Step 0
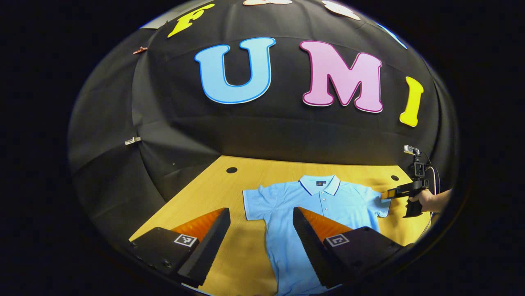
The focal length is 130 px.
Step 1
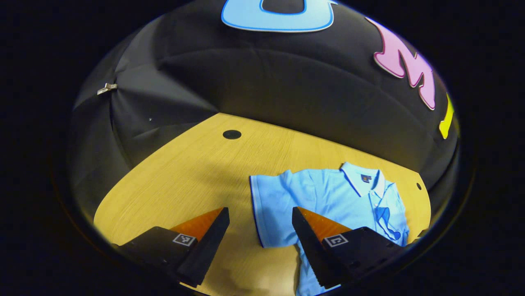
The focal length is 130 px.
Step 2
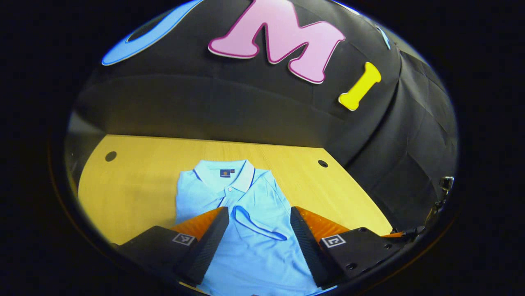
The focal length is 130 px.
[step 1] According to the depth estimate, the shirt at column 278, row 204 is 19.4 centimetres from the camera.
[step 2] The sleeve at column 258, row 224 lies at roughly 22.3 centimetres from the camera.
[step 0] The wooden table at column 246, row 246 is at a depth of 23.0 centimetres.
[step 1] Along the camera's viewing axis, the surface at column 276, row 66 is 24.2 centimetres out.
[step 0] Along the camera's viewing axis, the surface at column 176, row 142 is 59.5 centimetres out.
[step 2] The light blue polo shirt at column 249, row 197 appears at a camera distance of 28.1 centimetres.
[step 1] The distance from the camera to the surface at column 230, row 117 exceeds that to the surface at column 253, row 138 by 6.7 centimetres.
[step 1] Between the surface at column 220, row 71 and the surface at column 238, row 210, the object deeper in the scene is the surface at column 220, row 71.
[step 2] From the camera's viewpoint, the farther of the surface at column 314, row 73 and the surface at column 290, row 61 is the surface at column 314, row 73.
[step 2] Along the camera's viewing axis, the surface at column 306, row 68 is 28.0 centimetres out.
